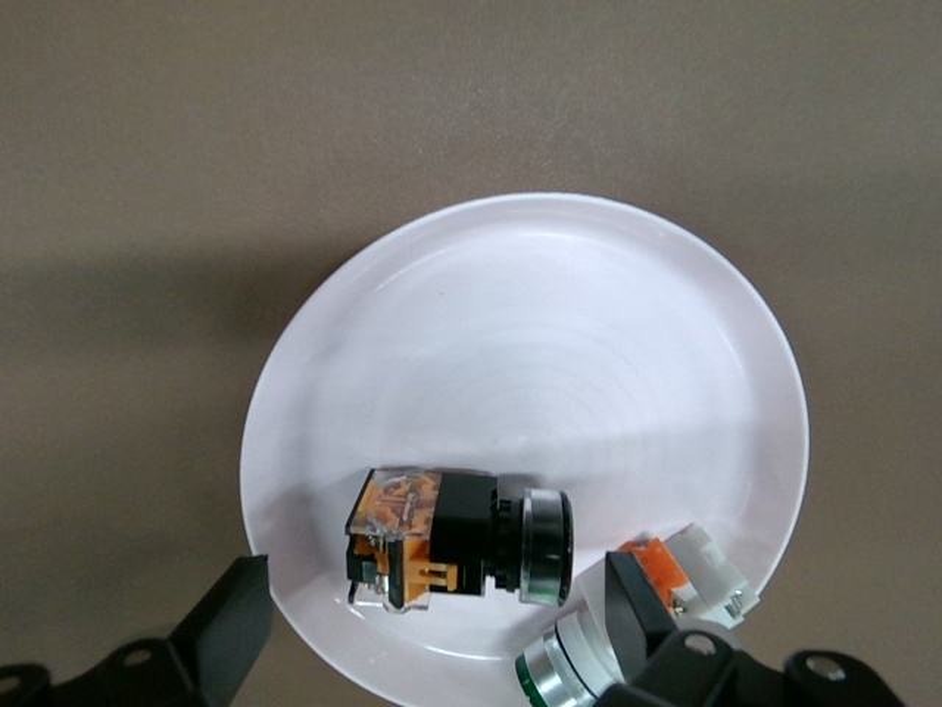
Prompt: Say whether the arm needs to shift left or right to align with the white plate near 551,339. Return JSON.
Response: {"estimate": "right"}

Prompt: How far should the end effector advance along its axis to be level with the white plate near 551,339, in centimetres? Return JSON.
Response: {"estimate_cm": 3.1}

